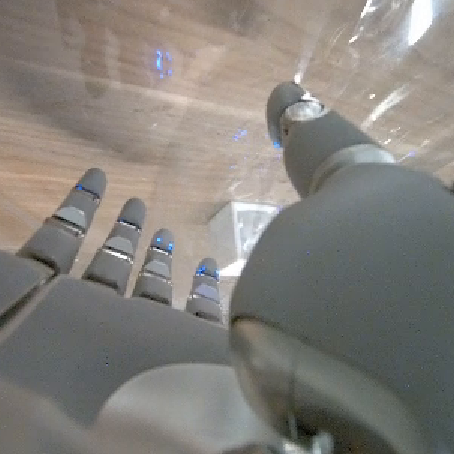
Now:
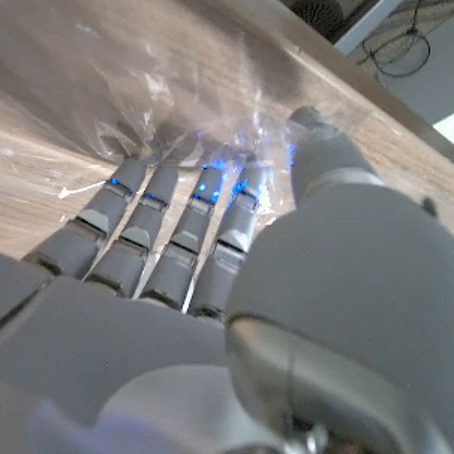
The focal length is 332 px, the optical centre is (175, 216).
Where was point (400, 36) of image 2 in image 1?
out of view
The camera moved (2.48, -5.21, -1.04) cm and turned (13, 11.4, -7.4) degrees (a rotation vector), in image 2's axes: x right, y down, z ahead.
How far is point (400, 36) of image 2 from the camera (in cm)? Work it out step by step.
Match in image 1: out of view, so can't triangulate
Depth by eye ≈ 75.5 cm
